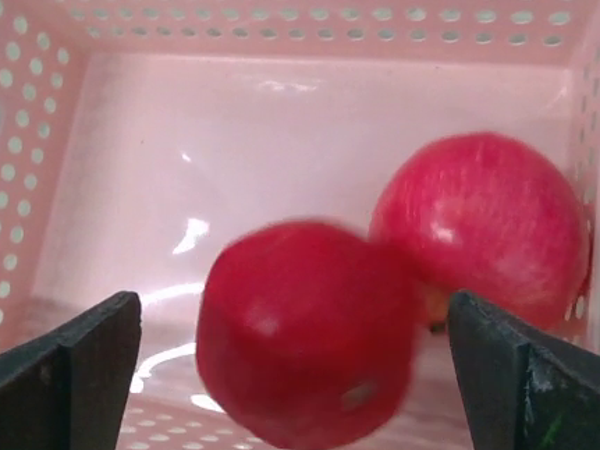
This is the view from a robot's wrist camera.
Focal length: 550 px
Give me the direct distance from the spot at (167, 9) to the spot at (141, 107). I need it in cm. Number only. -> 6.1
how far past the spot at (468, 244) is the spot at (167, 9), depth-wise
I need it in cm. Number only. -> 9.3
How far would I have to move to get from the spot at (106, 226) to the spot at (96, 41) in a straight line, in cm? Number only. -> 10.7
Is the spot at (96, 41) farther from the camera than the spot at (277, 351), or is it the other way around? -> spot at (96, 41)
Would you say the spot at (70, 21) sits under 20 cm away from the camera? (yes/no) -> no
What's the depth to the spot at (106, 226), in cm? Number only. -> 30.0
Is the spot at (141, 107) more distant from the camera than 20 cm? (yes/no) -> yes
